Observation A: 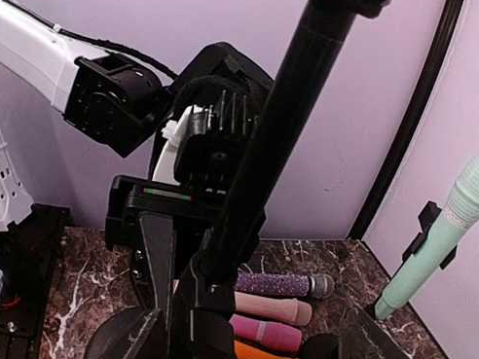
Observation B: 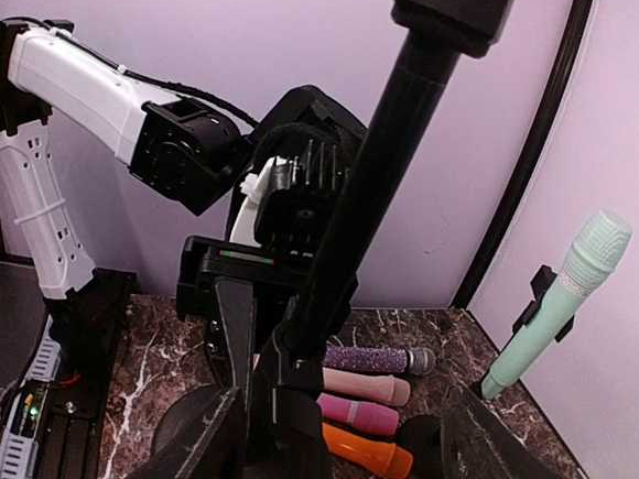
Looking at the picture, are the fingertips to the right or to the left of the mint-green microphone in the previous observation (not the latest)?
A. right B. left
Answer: B
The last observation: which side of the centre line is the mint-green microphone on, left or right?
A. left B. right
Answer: B
